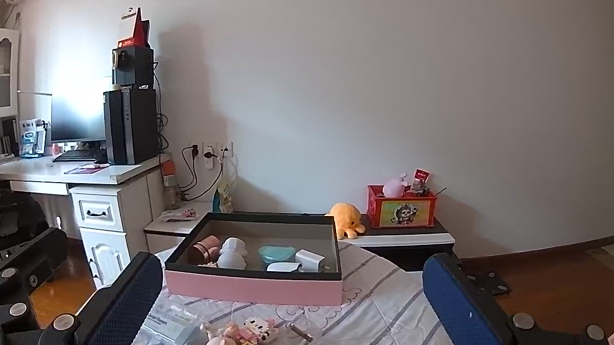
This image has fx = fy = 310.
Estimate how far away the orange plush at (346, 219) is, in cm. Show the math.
Actual span ≈ 17.6 cm
Opposite edges: (339, 203), (354, 238)
Apparent span = √((354 - 339)² + (238 - 203)²) = 38 px
Distance from the camera = focal length · actual span / apparent span = 310 · 17.6 / 38 = 143.6 cm
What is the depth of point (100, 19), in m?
1.573
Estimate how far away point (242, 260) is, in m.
0.520
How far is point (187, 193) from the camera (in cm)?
170.1
